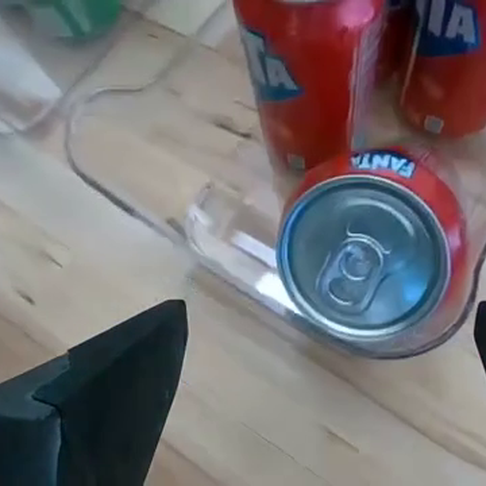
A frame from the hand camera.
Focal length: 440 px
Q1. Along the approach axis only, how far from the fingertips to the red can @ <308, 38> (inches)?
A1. About 3.7 in.

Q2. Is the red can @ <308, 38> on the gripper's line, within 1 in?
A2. No.

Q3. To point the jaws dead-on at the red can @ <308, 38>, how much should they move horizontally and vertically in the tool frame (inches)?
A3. Left 0.1 in, up 2.8 in.

